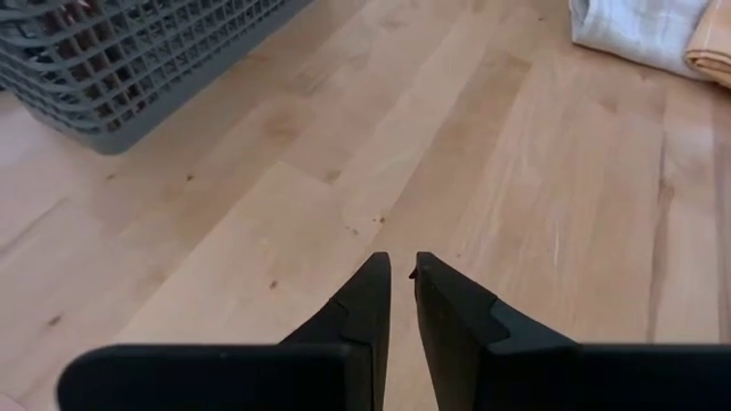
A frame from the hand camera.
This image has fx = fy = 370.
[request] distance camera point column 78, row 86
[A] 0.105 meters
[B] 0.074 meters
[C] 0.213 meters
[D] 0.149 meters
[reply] C
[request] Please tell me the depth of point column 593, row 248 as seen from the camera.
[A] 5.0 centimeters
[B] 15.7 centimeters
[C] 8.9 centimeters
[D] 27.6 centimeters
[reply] D
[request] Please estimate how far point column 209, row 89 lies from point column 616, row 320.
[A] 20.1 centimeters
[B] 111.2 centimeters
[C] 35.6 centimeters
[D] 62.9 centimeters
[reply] C
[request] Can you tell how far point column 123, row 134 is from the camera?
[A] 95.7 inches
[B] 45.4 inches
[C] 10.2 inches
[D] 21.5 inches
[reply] C
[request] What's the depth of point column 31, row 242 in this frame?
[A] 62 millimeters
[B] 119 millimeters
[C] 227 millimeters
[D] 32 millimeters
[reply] C
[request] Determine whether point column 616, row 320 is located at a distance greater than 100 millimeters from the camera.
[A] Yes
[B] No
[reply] A
